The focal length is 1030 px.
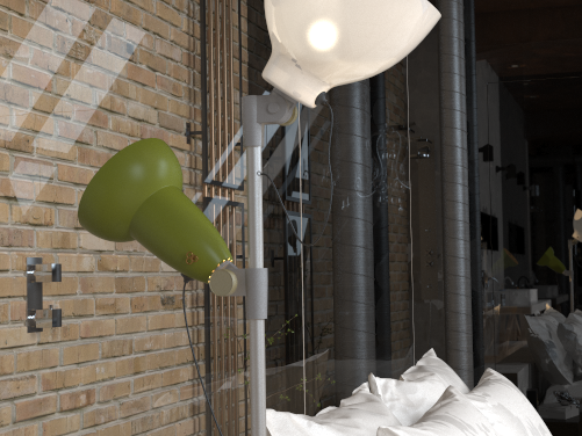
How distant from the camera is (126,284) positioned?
1.90 meters

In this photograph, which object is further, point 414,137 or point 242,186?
point 414,137

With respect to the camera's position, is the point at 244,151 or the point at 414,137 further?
the point at 414,137

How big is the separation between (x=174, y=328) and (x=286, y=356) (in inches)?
26.4

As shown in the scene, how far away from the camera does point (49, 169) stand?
1.67 metres

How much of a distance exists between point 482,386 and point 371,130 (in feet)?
3.48

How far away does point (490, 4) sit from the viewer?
5.02m

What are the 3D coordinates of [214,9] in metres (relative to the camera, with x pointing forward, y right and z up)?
(2.33, -0.17, 0.47)

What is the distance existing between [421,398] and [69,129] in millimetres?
1454

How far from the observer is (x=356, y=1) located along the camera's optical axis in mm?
1381

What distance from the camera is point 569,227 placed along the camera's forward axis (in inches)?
191

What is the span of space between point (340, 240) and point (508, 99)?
2083 mm

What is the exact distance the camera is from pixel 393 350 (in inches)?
150

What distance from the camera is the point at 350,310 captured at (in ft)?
10.8

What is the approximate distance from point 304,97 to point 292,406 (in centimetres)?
141

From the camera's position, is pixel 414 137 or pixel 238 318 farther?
pixel 414 137

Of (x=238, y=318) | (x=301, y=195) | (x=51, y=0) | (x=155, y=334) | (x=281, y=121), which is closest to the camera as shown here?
(x=281, y=121)

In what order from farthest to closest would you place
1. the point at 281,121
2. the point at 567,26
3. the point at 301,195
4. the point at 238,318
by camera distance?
the point at 567,26, the point at 301,195, the point at 238,318, the point at 281,121

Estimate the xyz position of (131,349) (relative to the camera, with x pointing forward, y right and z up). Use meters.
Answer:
(1.91, -0.29, -0.24)

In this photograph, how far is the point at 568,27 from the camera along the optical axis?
489cm

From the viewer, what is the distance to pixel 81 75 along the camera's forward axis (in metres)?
1.78

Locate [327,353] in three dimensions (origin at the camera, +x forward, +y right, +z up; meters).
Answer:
(3.03, 0.11, -0.40)

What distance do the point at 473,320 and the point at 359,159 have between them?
5.88 ft
